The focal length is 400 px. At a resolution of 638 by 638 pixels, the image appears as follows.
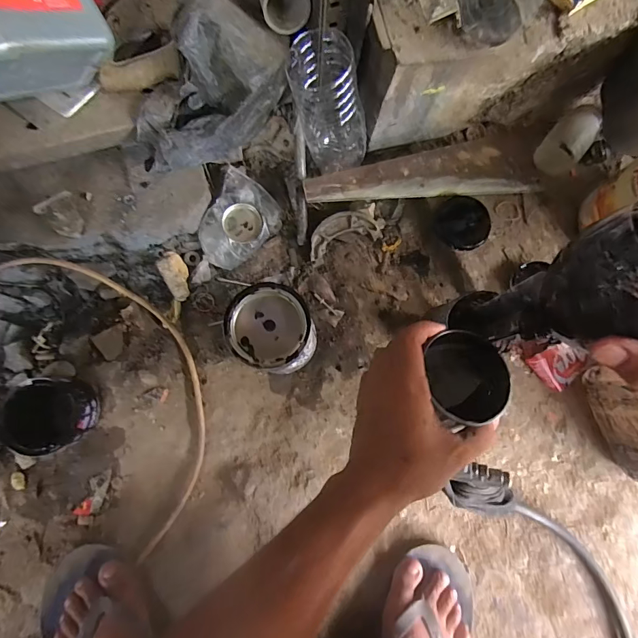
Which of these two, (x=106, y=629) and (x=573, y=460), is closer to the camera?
(x=106, y=629)

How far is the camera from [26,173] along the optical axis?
0.577 m

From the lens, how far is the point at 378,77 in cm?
53.1

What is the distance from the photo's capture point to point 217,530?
55.6 cm

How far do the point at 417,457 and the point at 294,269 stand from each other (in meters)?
0.400

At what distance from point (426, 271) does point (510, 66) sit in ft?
0.935

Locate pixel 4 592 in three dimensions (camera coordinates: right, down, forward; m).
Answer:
(-0.427, 0.372, 0.546)

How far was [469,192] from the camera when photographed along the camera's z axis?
610 mm

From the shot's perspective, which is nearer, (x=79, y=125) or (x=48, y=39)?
(x=48, y=39)

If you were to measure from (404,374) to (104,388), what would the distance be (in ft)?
1.542

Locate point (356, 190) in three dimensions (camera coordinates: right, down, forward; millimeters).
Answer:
(55, -190, 597)

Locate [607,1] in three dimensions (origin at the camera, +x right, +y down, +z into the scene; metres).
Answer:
(0.365, -0.402, 0.509)

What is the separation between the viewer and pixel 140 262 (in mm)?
617

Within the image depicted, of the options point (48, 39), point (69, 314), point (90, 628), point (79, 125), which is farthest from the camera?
point (69, 314)

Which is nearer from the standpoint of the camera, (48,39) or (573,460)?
(48,39)

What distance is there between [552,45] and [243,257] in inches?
19.29

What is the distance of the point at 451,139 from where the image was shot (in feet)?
2.106

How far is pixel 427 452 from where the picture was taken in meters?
0.312

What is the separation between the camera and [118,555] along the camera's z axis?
55.3 cm

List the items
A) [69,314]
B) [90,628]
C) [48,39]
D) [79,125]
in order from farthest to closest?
[69,314], [79,125], [90,628], [48,39]

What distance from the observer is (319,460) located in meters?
0.579

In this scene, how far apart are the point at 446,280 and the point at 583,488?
0.369 meters

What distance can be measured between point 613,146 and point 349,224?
0.427 meters
